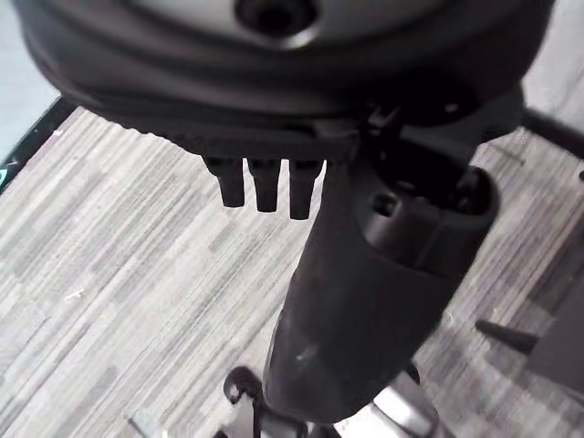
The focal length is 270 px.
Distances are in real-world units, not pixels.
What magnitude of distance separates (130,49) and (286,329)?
3.79 inches

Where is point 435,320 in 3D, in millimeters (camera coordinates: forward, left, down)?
(77, -40, 25)

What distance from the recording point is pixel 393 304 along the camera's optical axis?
74mm

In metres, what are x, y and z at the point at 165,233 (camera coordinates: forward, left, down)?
(0.657, 0.302, 0.010)

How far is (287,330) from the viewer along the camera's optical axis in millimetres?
107

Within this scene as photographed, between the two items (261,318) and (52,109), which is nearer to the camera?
(261,318)

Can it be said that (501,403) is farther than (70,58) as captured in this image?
Yes

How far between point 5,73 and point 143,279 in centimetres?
65.4

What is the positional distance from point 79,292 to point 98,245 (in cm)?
11.6

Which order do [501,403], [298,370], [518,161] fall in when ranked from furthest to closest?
[518,161]
[501,403]
[298,370]

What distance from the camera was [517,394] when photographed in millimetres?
502

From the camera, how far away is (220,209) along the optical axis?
651 millimetres

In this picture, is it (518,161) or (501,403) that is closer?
(501,403)

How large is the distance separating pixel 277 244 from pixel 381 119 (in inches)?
22.28

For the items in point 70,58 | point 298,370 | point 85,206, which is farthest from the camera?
point 85,206

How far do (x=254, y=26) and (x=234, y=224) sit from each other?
613mm

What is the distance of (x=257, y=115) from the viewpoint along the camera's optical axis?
2.15 inches

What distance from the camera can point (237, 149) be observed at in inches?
2.83

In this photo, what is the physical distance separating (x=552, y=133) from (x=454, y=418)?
0.609 metres

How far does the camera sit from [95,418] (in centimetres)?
60.7

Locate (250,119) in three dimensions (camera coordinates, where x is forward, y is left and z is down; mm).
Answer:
(56, 9, -22)

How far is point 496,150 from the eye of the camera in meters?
0.595

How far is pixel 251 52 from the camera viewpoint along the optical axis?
0.044 m
